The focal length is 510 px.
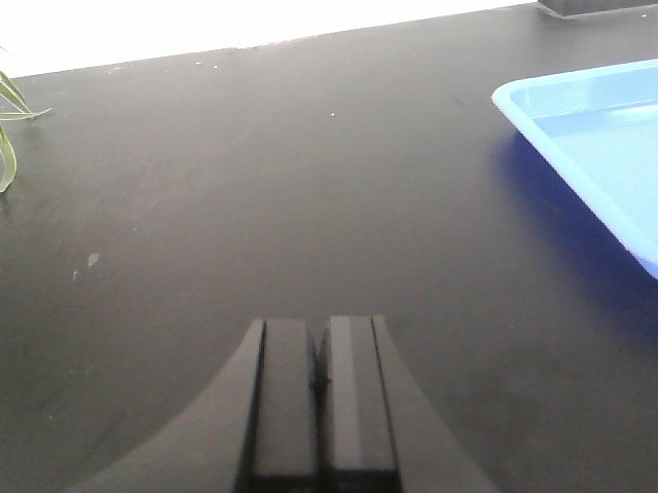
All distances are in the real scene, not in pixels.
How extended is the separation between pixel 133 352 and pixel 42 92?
1.790 ft

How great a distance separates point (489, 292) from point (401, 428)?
0.232 metres

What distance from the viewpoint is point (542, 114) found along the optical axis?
0.447 m

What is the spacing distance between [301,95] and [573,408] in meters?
0.443

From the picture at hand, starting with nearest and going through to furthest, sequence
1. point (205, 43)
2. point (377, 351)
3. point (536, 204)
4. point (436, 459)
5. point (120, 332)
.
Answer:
point (436, 459)
point (377, 351)
point (120, 332)
point (536, 204)
point (205, 43)

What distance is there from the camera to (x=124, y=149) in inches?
20.57

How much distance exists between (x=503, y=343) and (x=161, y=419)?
177 mm

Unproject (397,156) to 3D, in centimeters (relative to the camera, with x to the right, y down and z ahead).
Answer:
(6.8, -5.9, 43.6)

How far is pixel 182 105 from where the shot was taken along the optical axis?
0.604 m

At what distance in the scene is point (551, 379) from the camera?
0.243 m

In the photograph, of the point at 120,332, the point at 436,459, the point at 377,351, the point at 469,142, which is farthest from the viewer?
the point at 469,142

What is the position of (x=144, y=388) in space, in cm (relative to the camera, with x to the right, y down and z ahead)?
(-9.2, 8.7, 27.2)

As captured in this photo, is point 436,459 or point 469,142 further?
point 469,142

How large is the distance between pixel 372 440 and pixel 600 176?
1.172ft

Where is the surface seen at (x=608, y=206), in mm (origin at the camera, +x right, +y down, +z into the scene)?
(165, -11, 293)

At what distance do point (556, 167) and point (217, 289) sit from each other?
23.5 cm

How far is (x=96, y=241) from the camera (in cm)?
39.2

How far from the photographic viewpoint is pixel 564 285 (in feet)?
0.952

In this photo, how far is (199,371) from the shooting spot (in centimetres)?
27.7

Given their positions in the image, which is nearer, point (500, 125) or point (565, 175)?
point (565, 175)

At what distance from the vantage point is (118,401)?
0.879 ft

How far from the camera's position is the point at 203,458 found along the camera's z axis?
0.226 ft

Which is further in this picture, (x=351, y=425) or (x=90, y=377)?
(x=90, y=377)
